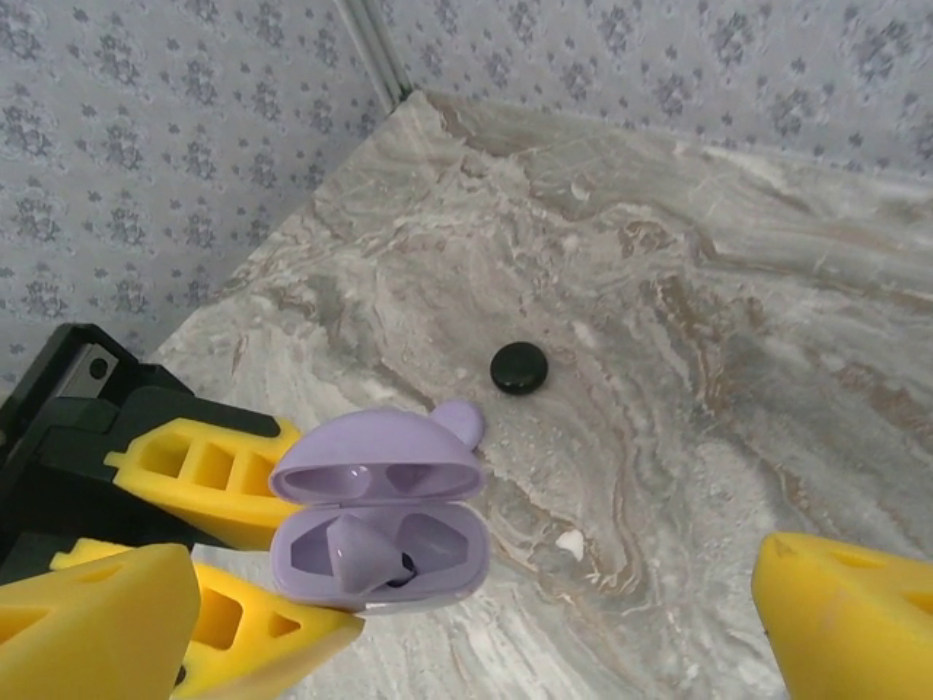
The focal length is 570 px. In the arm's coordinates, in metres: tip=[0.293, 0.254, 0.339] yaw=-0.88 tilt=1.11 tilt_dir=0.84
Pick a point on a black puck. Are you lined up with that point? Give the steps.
Black puck: at (519, 365)
Where the gripper would land if lowered straight down: below the image
Error right in the image ~ -0.044 m
Error up in the image ~ 0.251 m
Image right, in the arm's axes = (cos(yaw), sin(yaw)) = (cos(-0.88), sin(-0.88)) = (0.637, -0.771)
Image up, in the arm's axes = (-sin(yaw), cos(yaw)) = (0.771, 0.637)
Move = error right * image right + error up * image up = -0.044 * (0.637, -0.771) + 0.251 * (0.771, 0.637) = (0.165, 0.194) m
New position = tip + move = (0.293, 0.254) + (0.165, 0.194) = (0.458, 0.448) m
Distance to move = sqrt(0.165**2 + 0.194**2) = 0.255 m
Lined up (within 0.02 m)? 0.255 >= 0.02, so no
